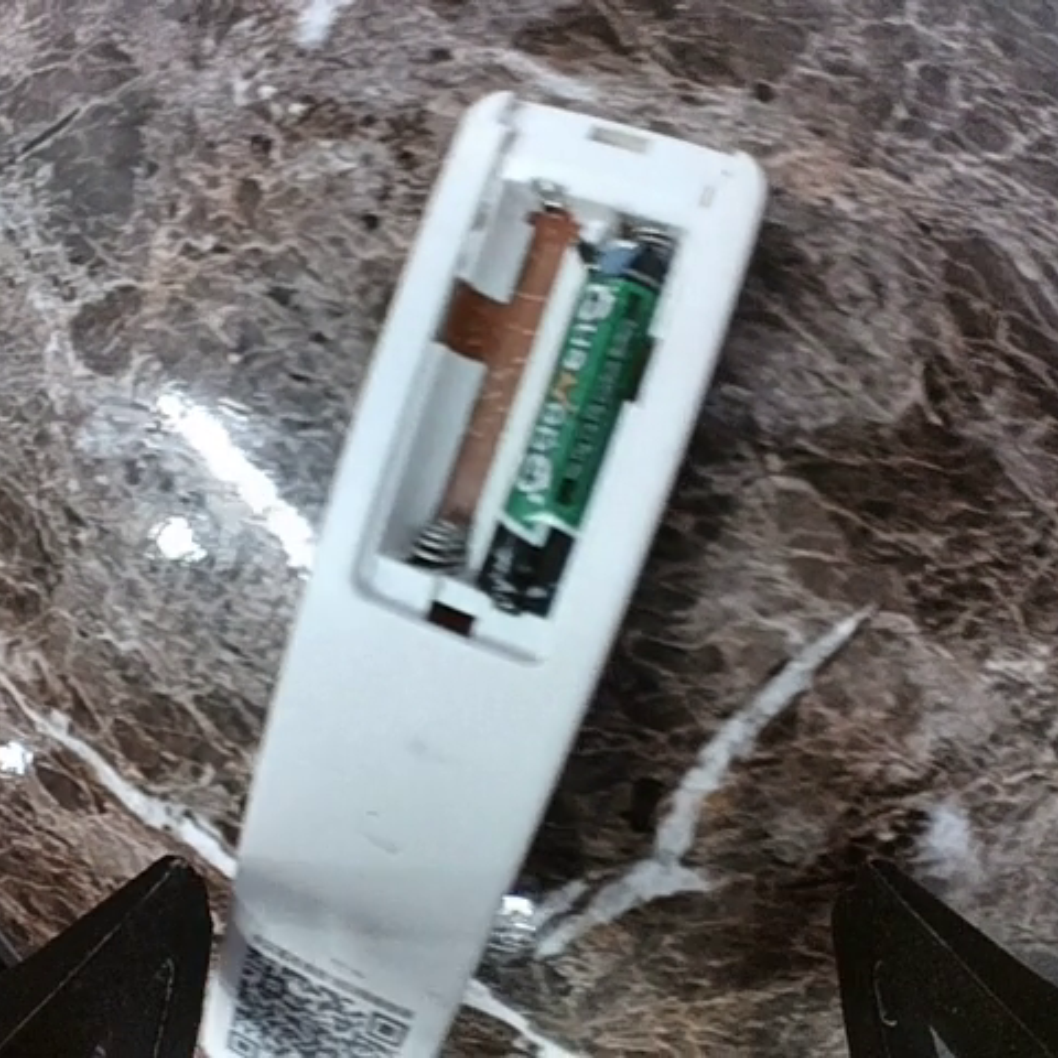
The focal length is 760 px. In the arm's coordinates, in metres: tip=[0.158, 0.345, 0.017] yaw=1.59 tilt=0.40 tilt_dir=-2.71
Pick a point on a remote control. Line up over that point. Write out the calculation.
Remote control: at (402, 772)
Going straight down, the gripper lands at: (538, 875)
Error right in the image ≈ -0.013 m
Error up in the image ≈ 0.024 m
Image right, in the arm's axes = (cos(yaw), sin(yaw)) = (cos(1.59), sin(1.59)) = (-0.019, 1.000)
Image up, in the arm's axes = (-sin(yaw), cos(yaw)) = (-1.000, -0.019)
Move = error right * image right + error up * image up = -0.013 * (-0.019, 1.000) + 0.024 * (-1.000, -0.019) = (-0.024, -0.013) m
Target = tip + move = (0.158, 0.345) + (-0.024, -0.013) = (0.134, 0.332) m
Length of the move = sqrt((-0.024)^2 + (-0.013)^2) = 0.027 m
Lined up to begin with (within 0.02 m)? 0.027 >= 0.02, so no
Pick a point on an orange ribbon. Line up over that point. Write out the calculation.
Orange ribbon: at (501, 355)
Going straight down, the gripper lands at: (538, 875)
Error right in the image ≈ -0.002 m
Error up in the image ≈ 0.072 m
Image right, in the arm's axes = (cos(yaw), sin(yaw)) = (cos(1.59), sin(1.59)) = (-0.019, 1.000)
Image up, in the arm's axes = (-sin(yaw), cos(yaw)) = (-1.000, -0.019)
Move = error right * image right + error up * image up = -0.002 * (-0.019, 1.000) + 0.072 * (-1.000, -0.019) = (-0.072, -0.003) m
Target = tip + move = (0.158, 0.345) + (-0.072, -0.003) = (0.086, 0.342) m
Length of the move = sqrt((-0.072)^2 + (-0.003)^2) = 0.072 m
Lined up to begin with (within 0.02 m)? 0.072 >= 0.02, so no
